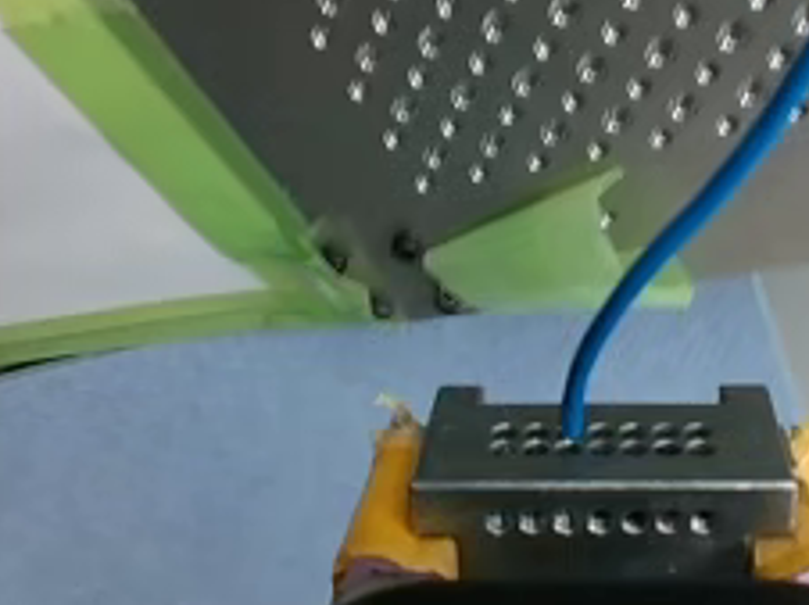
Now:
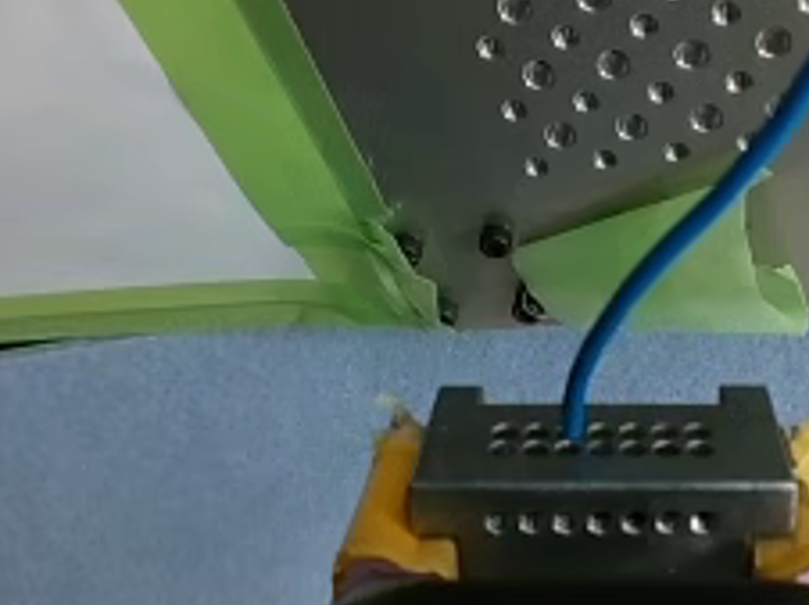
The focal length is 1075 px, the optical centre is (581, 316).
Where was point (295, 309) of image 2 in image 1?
[258, 314]
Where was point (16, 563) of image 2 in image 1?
[60, 552]
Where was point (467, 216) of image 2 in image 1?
[379, 229]
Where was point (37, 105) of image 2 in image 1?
[3, 168]
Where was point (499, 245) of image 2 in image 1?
[408, 251]
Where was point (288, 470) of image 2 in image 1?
[279, 455]
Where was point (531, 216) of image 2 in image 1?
[431, 225]
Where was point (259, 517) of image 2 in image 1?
[261, 497]
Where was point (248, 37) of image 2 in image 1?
[160, 99]
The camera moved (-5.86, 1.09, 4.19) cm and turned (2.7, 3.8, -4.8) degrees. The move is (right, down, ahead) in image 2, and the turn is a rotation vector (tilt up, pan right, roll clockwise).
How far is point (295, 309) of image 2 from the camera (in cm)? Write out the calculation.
In image 1: (258, 314)
Lens distortion: small
With the camera's turn undone = (258, 314) rotated by (-2.7, -3.8, 4.8) degrees = (178, 334)
Shift in x = 178 - 295 = -117 px
Pixels from centre = 178 - 581 = -403 px
Depth = (focal length * move right - pixels from centre * move ahead) / shift = (1075 * (-5.86) - (-403) * 4.19) / (-117) = (-6299.5 - (-1688.57)) / (-117) = -4610.93 / (-117) = 39.4 cm
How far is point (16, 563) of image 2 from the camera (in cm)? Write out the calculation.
In image 1: (60, 552)
Lens distortion: small
With the camera's turn undone = (60, 552) rotated by (-2.7, -3.8, 4.8) degrees = (-59, 565)
Shift in x = -59 - 16 = -75 px
Pixels from centre = -59 - 581 = -640 px
Depth = (focal length * move right - pixels from centre * move ahead) / shift = (1075 * (-5.86) - (-640) * 4.19) / (-75) = (-6299.5 - (-2681.6)) / (-75) = -3617.9 / (-75) = 48.2 cm
